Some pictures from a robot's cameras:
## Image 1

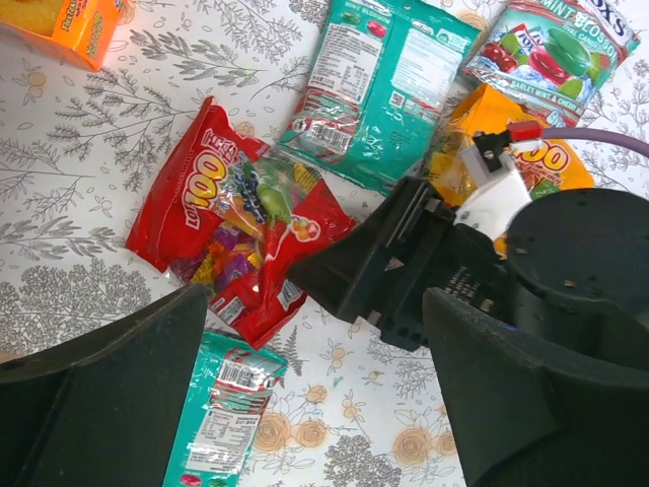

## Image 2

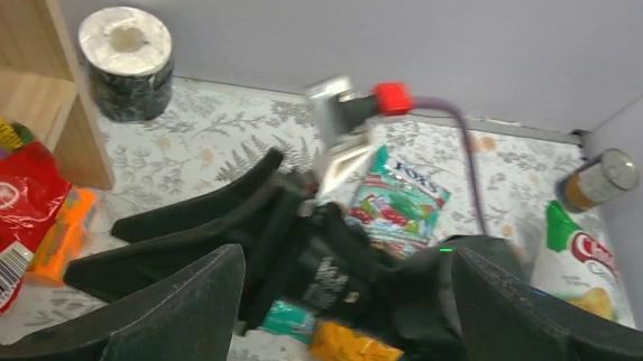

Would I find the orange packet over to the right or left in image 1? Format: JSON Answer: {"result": "right"}
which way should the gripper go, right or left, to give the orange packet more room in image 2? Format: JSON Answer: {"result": "right"}
